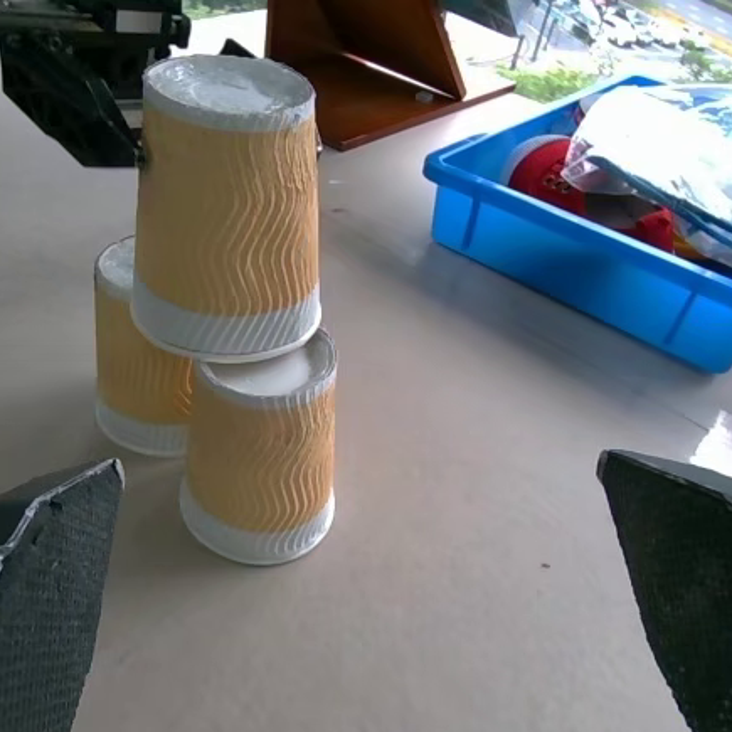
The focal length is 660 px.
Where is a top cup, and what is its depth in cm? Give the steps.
Location: (228, 217)
Opposite edges: (227, 58), (227, 360)
Span in the image = 360 - 58 = 302 px
Actual span ≈ 10.4 cm
Depth = focal length · actual span / span in the image = 660 · 10.4 / 302 = 22.7 cm
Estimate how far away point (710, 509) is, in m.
0.075
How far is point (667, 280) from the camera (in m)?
0.382
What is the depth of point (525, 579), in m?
0.279
